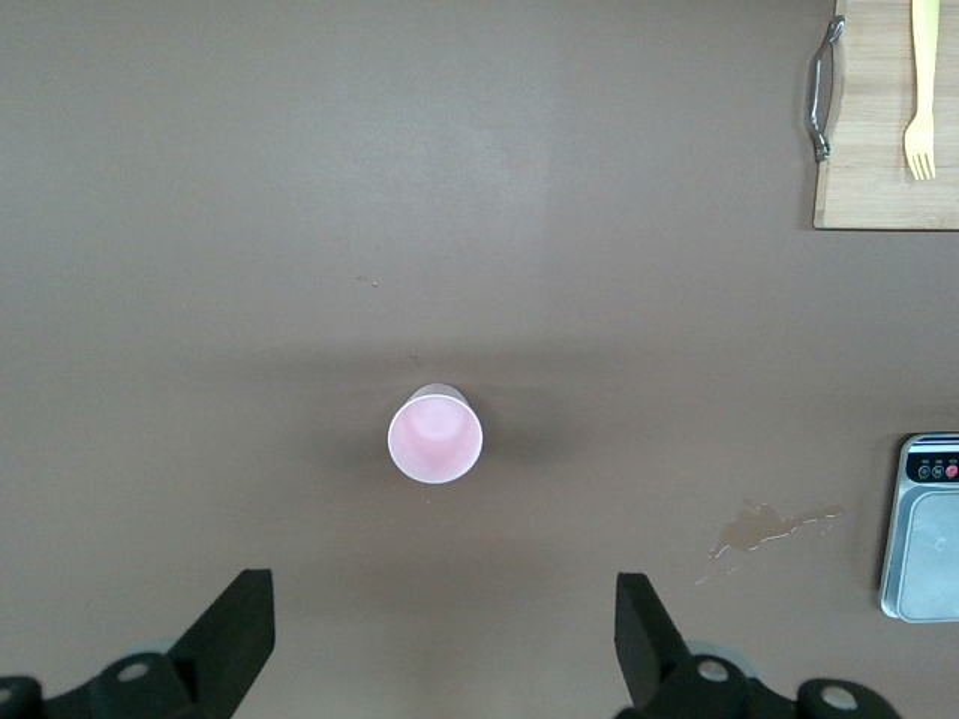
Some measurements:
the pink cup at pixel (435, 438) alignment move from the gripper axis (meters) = 0.037 left, 0.040 down
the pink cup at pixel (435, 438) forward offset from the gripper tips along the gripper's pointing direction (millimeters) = 387
